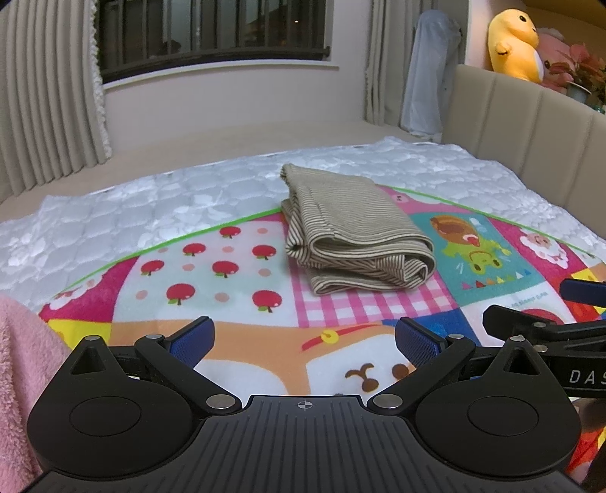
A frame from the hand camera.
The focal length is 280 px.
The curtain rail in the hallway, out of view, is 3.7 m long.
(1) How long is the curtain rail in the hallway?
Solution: 3.7 m
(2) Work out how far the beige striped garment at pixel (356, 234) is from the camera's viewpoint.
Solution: 29.6 centimeters
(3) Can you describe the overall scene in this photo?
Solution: A folded striped garment rests on a brightly patterned mat spread over a quilted bed cover. Black gripper parts fill the foreground, and behind the bed are a window, curtains and a padded headboard with a shelf of toys.
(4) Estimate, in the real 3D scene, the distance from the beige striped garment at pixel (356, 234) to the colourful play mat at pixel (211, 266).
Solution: 16.8 centimeters
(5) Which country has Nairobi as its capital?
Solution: Nairobi is the capital of Kenya.
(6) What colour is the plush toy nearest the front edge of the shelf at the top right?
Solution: Yellow
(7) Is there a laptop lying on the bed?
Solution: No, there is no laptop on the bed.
